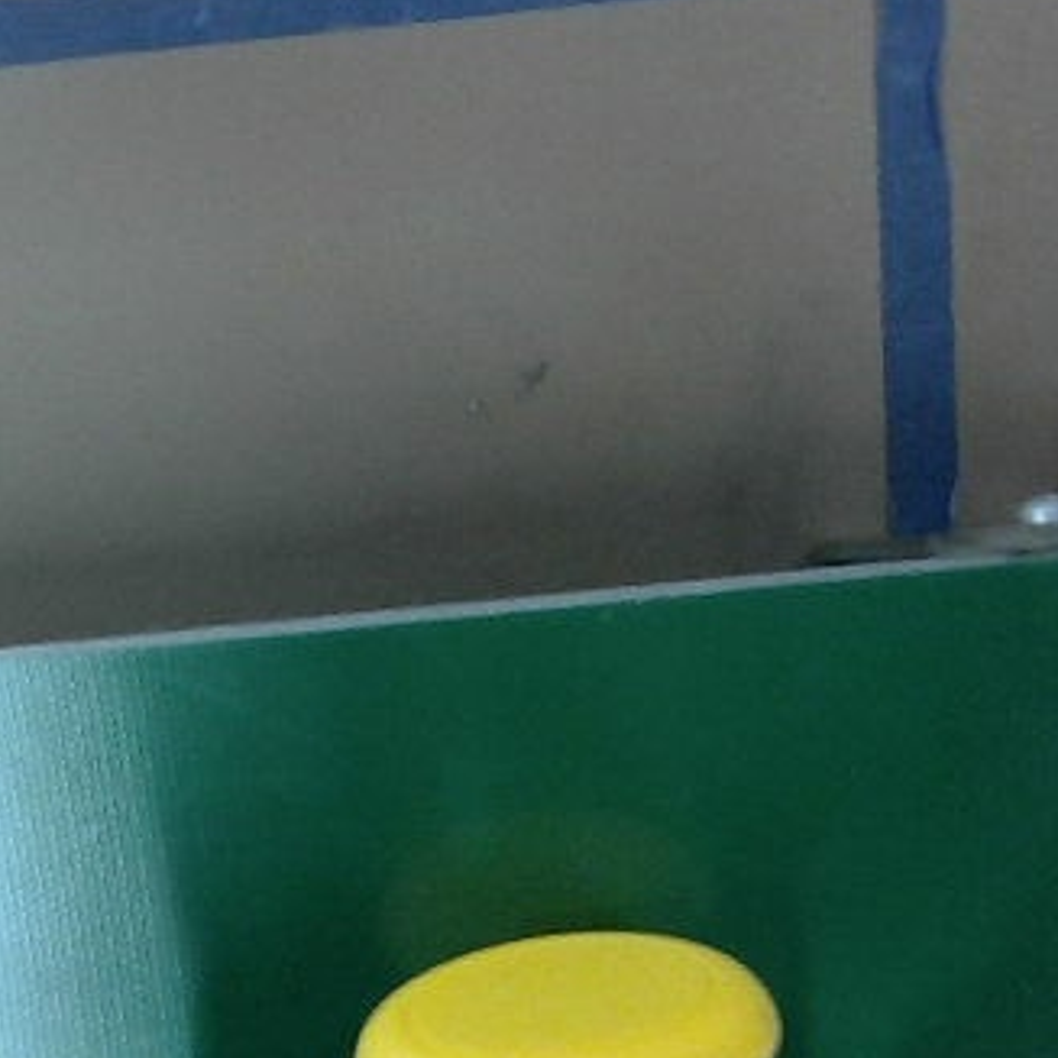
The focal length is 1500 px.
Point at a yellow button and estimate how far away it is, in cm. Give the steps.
Pixel: (564, 1056)
Edge pixels: (357, 1054), (774, 1054)
Size in the image = 774 − 357 = 417 px
Physical size ≈ 4.0 cm
Depth = focal length × physical size / size in the image = 1500 × 4.0 / 417 = 14.4 cm
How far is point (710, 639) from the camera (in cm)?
15.7
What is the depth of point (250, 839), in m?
0.163
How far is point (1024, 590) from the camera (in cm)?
15.4
